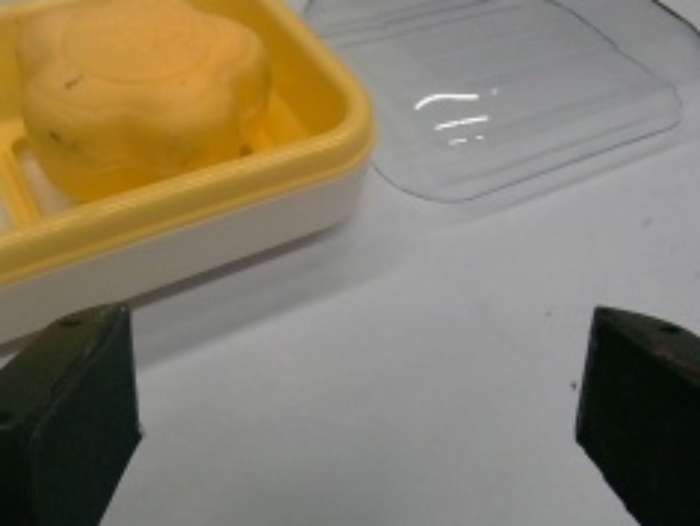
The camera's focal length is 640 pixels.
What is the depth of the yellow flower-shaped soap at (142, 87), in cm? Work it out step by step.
Actual size ≈ 6.1 cm
Opposite edges: (25, 115), (267, 59)
Size in the image = √((267 - 25)² + (115 - 59)²) = 248 px
Depth = focal length × actual size / size in the image = 640 × 6.1 / 248 = 15.7 cm
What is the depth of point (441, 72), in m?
0.238
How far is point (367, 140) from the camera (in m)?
0.161
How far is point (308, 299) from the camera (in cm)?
17.1
